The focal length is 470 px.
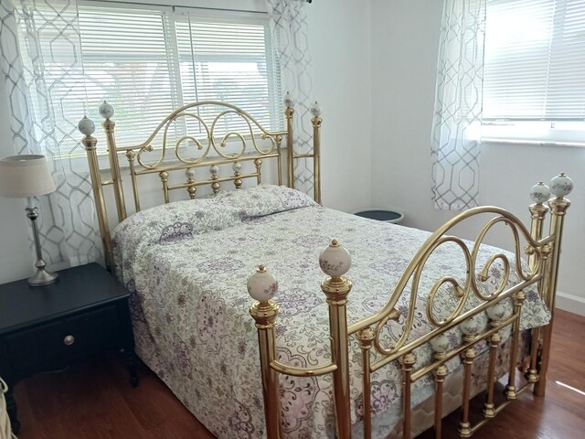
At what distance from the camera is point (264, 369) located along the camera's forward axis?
1.21 m

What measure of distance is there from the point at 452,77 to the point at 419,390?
2193 millimetres

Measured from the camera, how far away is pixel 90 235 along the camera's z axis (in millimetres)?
2555

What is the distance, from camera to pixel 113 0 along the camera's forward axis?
8.41ft

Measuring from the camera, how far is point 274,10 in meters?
3.05

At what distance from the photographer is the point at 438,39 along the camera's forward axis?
127 inches

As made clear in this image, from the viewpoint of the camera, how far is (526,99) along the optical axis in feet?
9.39

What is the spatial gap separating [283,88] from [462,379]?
7.24 feet

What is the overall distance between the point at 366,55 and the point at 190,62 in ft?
4.87

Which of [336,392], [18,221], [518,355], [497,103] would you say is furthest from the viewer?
[497,103]

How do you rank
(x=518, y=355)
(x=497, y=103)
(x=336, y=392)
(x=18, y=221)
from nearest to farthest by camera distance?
(x=336, y=392) → (x=518, y=355) → (x=18, y=221) → (x=497, y=103)

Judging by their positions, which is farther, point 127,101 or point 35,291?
point 127,101

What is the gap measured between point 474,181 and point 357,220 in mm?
946

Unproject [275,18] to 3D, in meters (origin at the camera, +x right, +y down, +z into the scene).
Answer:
(-0.11, -1.31, 3.07)

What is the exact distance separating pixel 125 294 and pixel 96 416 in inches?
21.5

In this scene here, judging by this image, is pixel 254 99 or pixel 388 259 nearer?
pixel 388 259

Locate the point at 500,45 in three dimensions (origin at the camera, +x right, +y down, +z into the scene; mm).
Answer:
(1293, -1083, 2920)

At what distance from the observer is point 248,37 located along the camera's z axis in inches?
122

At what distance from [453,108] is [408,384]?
215cm

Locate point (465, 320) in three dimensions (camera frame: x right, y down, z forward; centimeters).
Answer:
(59, 34, 159)

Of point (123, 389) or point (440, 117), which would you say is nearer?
point (123, 389)

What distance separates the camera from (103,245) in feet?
8.59

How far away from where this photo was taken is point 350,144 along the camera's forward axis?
148 inches
